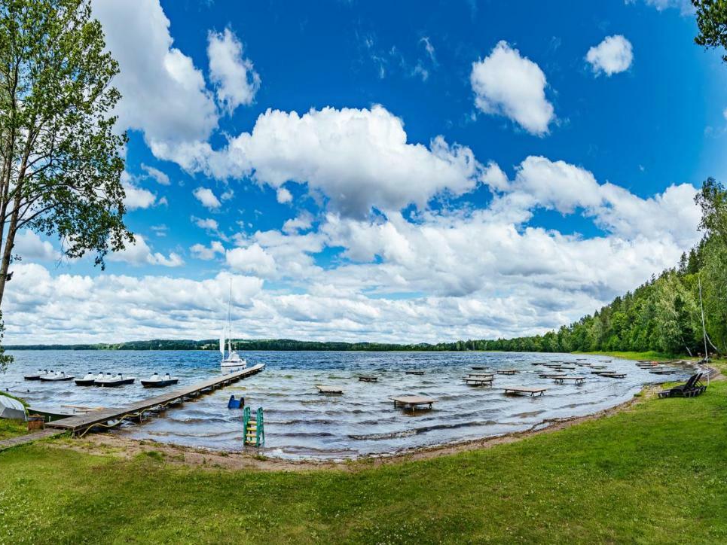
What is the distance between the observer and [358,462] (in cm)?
1754

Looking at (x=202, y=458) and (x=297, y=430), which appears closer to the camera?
(x=202, y=458)

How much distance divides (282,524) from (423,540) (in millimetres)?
3241

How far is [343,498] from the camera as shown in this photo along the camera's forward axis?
11.9m

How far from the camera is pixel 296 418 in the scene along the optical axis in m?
31.0

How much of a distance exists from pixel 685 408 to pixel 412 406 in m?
17.9

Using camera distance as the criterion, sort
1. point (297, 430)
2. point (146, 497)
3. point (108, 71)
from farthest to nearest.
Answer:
point (297, 430) → point (108, 71) → point (146, 497)

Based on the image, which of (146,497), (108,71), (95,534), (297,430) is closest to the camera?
(95,534)

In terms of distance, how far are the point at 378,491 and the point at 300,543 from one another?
4.02 m

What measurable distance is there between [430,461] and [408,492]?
14.9 feet

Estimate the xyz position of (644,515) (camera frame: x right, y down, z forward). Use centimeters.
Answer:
(645, 564, 1047)

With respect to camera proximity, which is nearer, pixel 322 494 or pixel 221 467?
pixel 322 494

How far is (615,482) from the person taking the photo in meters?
12.9

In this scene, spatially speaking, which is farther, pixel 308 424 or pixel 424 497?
pixel 308 424

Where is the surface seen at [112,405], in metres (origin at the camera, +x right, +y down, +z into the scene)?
(-22.70, 11.97, 36.65)

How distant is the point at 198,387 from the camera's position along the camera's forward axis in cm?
4594

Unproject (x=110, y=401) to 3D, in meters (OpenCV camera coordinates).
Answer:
(-24.83, 12.61, 39.70)

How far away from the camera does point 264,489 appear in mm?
12381

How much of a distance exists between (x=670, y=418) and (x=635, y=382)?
3901 centimetres

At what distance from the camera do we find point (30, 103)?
19010 mm

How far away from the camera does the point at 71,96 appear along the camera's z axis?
20076mm

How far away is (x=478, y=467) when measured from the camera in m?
15.1

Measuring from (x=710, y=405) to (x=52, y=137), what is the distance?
125 feet
